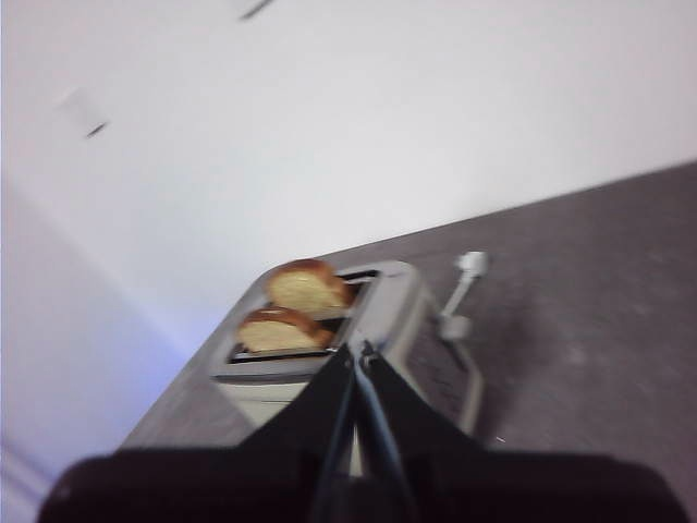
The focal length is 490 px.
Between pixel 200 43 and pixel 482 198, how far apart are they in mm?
578

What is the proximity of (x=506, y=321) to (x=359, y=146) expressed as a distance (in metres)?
0.435

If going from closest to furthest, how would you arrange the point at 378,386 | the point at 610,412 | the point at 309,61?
the point at 378,386, the point at 610,412, the point at 309,61

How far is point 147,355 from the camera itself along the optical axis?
1.639 metres

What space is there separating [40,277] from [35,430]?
0.430 metres

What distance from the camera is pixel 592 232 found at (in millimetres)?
675

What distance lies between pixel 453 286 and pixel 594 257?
20.0 cm

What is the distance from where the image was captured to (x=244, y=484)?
0.175 ft

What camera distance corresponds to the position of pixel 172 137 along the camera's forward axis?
3.530 feet

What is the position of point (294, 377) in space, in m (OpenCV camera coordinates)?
(-0.057, 0.108, 0.450)

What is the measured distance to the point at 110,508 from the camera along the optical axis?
2.07 inches

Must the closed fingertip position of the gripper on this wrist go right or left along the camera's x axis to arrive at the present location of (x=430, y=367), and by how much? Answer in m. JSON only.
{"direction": "right", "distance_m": 0.069}

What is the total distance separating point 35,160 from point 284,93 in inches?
34.68

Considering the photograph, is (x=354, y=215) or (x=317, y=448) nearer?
(x=317, y=448)

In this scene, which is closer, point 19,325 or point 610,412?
point 610,412

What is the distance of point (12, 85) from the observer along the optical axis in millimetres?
1171

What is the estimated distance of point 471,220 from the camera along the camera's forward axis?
34.65 inches

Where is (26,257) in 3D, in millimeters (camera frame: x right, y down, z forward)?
(-948, -7, 1415)

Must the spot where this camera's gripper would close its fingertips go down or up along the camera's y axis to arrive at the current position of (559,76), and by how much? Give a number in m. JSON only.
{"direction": "up", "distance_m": 0.280}

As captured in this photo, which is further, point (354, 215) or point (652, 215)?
point (354, 215)

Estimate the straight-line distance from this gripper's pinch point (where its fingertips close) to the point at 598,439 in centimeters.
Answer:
40.2

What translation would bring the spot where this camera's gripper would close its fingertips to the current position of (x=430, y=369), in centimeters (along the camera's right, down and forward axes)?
(6.9, 7.7, 32.6)

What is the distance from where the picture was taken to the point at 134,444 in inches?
34.41

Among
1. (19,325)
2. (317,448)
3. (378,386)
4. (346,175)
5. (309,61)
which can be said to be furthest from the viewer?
(19,325)

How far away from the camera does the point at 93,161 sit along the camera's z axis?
124.8 cm

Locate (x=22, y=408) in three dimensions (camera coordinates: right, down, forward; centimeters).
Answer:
(-90.9, 40.2, 133.5)

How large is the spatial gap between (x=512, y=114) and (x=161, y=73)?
67.7cm
